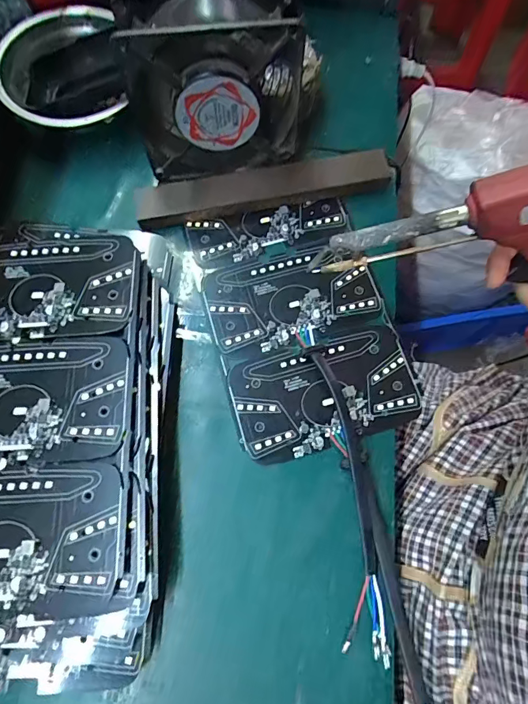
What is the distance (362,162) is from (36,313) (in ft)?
0.898

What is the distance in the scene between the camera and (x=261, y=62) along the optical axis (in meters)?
0.284

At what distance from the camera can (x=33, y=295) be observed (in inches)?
11.18

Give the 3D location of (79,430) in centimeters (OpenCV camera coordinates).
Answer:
(-11.2, 4.7, 25.3)

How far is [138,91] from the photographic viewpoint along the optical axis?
283 millimetres

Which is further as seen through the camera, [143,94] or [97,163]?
[97,163]

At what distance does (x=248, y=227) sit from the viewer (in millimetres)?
347

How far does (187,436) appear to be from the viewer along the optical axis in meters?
0.296

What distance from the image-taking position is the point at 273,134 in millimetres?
364

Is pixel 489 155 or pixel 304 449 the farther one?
pixel 489 155

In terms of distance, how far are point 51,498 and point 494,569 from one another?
0.818 ft

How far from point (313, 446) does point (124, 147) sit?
302 millimetres

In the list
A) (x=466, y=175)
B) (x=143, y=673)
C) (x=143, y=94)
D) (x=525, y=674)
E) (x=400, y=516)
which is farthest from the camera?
(x=466, y=175)

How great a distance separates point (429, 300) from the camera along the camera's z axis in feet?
2.979

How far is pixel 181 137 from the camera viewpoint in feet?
1.044

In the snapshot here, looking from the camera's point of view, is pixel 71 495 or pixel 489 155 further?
pixel 489 155

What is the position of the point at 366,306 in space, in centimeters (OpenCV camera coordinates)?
(7.9, -3.5, 32.3)

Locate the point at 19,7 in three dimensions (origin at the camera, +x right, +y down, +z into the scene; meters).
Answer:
(-0.210, -0.295, 0.358)

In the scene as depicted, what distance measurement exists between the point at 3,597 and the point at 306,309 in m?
0.260

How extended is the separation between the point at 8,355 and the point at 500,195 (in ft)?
1.014

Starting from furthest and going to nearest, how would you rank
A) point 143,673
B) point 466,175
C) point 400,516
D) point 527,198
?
1. point 466,175
2. point 400,516
3. point 143,673
4. point 527,198

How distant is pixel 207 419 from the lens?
297mm

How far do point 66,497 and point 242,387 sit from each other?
130mm
